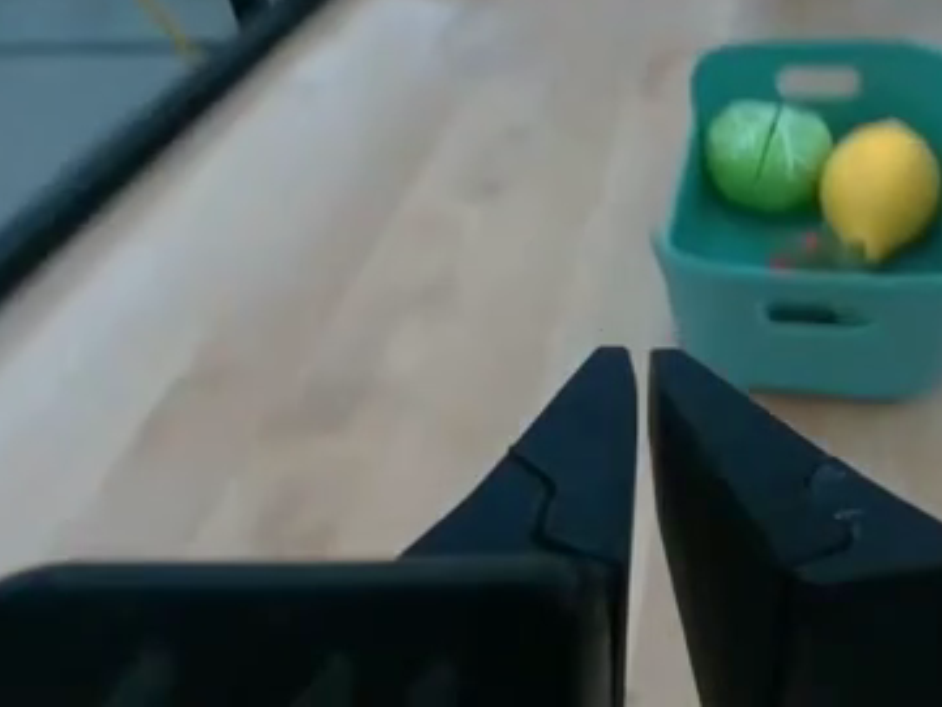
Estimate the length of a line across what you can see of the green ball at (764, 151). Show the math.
Actual span ≈ 4.5 cm
Endpoints: (750, 208), (777, 102)
Span in the image = √((777 − 750)² + (208 − 102)²) = 109 px
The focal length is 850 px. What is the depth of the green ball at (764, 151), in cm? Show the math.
Distance from the camera = focal length × actual span / span in the image = 850 × 4.5 / 109 = 35.1 cm
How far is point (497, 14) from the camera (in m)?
0.582
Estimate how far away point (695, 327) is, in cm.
25.4
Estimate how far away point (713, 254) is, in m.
0.333
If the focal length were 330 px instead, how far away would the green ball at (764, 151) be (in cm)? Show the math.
Distance from the camera = focal length × actual span / span in the image = 330 × 4.5 / 109 = 13.6 cm
